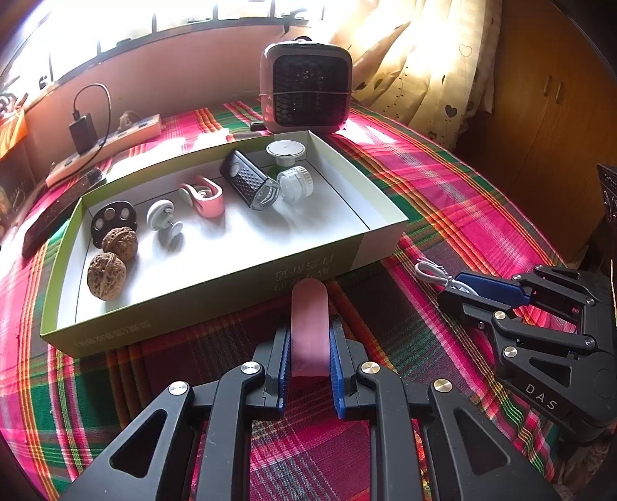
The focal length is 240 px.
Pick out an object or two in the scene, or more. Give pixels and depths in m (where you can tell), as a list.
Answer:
- pink oblong case (309, 324): 0.106 m
- pink clip (204, 197): 0.171 m
- dark remote (58, 210)
- green-and-white box (216, 297): 0.108 m
- small heater (307, 87): 0.230 m
- power strip (104, 147)

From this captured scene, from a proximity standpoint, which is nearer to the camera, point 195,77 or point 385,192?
point 385,192

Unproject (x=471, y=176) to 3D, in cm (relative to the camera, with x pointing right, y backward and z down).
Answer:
(24.4, -28.0, -12.8)

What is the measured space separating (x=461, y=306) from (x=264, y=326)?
120 mm

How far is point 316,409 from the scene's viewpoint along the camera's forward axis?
101 mm

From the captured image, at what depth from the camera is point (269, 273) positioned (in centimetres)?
11.2

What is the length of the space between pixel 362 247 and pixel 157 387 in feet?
0.463

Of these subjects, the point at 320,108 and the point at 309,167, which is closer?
the point at 309,167

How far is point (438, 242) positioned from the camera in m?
0.181

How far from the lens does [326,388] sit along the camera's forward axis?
0.356 feet

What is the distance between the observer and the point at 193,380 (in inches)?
4.06

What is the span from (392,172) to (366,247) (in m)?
0.158

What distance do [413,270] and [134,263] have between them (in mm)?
206

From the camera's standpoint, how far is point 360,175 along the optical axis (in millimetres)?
167

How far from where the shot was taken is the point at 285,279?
0.123 meters

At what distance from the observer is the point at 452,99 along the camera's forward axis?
57.8 cm

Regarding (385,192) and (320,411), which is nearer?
(320,411)

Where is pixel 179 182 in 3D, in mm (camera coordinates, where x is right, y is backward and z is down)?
(-120, -190, -74)
